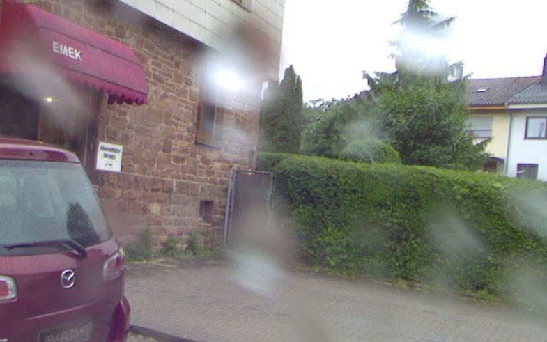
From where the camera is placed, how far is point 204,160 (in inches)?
527

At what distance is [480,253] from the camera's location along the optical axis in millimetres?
12116

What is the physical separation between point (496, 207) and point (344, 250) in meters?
2.70

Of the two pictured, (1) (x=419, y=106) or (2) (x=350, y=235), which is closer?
(2) (x=350, y=235)

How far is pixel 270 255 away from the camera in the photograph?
13.5 metres

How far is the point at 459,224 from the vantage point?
12.3 metres

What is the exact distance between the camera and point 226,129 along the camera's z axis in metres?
14.1

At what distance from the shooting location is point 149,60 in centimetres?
1141

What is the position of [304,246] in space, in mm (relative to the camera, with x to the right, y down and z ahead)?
(567, 1400, 13204)

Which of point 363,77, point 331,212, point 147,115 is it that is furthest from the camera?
point 363,77

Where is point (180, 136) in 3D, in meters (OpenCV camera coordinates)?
(-1.71, -0.60, 12.45)

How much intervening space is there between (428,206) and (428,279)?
124 cm

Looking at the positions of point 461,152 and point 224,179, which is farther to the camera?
point 461,152

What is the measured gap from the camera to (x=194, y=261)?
12209 mm

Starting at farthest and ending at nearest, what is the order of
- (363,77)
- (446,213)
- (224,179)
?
(363,77) > (224,179) > (446,213)

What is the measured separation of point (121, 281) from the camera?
12.3ft

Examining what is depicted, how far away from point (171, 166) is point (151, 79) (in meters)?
1.63

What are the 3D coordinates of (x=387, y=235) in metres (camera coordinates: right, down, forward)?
(2.02, 1.14, 12.73)

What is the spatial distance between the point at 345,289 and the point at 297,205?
2.61 meters

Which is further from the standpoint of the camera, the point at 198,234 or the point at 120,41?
the point at 198,234

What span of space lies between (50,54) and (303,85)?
3304 centimetres

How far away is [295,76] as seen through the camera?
40432 mm

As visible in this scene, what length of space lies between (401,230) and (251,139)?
4.21 metres
